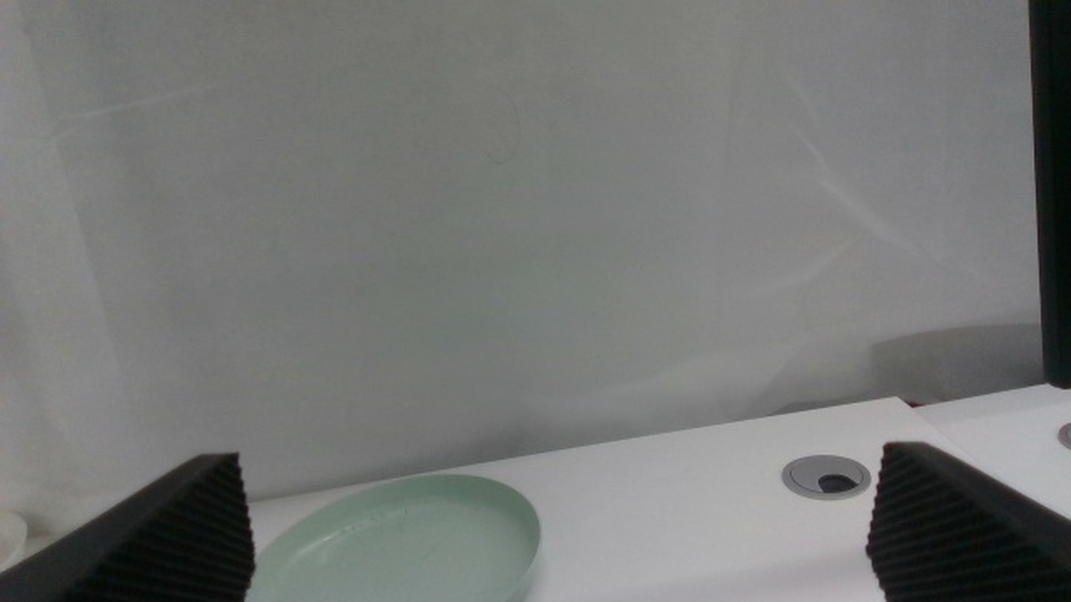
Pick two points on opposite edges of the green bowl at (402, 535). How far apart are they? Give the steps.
Actual span ≈ 18.0 cm
Edges: (276, 537), (539, 537)
Span in pixels = 539 − 276 = 263 px
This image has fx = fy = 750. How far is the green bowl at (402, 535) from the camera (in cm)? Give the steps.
Depth = focal length × actual span ÷ span in pixels = 750 × 18.0 ÷ 263 = 51.3 cm
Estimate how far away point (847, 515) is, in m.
0.468
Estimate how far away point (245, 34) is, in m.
0.527
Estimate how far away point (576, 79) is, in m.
0.558
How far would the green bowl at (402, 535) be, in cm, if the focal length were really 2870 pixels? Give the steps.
Depth = focal length × actual span ÷ span in pixels = 2870 × 18.0 ÷ 263 = 196.4 cm
